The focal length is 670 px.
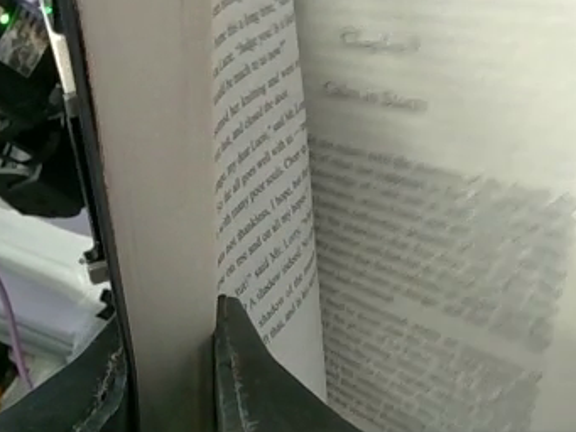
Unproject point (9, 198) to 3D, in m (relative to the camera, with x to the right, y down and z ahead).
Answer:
(-0.182, -0.012, 0.411)

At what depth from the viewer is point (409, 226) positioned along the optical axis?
19.5 centimetres

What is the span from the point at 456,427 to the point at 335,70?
0.384 ft

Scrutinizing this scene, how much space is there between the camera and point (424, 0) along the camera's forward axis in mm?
166

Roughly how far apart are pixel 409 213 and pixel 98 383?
4.86 inches

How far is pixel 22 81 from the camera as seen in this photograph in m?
0.318

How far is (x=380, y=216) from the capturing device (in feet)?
0.658

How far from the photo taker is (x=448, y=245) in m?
0.189

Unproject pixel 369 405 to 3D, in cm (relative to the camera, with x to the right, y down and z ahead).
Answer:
(2.7, 6.6, 23.2)

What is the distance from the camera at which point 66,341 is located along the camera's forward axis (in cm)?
92.9

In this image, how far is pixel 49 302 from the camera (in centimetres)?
90.8

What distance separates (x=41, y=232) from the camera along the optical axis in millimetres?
585

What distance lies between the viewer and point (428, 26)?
168 mm

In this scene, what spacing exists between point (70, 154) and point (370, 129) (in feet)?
0.805

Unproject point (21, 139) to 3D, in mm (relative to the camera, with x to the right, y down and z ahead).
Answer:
(-156, -45, 368)

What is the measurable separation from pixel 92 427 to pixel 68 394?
1.2 cm
